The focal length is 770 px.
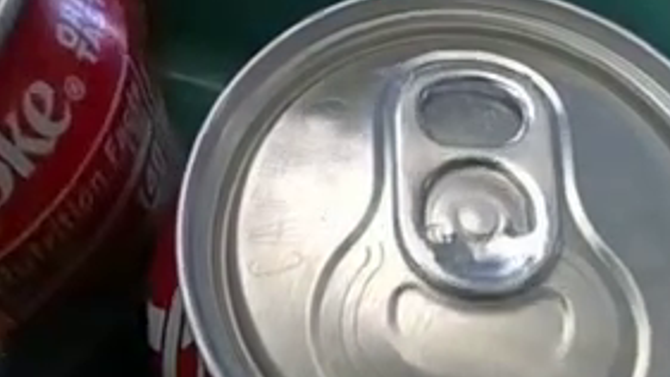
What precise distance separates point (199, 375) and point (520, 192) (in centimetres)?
3.6

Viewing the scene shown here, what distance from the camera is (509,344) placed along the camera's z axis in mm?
70

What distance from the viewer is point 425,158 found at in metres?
0.076

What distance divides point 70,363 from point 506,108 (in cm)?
5.0

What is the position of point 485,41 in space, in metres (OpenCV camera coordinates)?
(0.017, -0.016, 0.086)

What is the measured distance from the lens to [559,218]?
0.244 feet

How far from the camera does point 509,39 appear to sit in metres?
0.085

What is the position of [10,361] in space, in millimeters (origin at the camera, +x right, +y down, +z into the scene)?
(-30, 16, 72)

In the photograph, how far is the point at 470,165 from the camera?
0.252 ft

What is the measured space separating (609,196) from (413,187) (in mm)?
20

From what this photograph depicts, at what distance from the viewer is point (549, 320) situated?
7.1cm

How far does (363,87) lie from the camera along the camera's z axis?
0.082 metres

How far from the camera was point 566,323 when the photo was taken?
0.071 metres

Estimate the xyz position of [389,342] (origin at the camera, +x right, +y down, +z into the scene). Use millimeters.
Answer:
(5, 14, 70)

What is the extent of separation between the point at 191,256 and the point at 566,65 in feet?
0.148

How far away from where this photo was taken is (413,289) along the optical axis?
2.81 inches
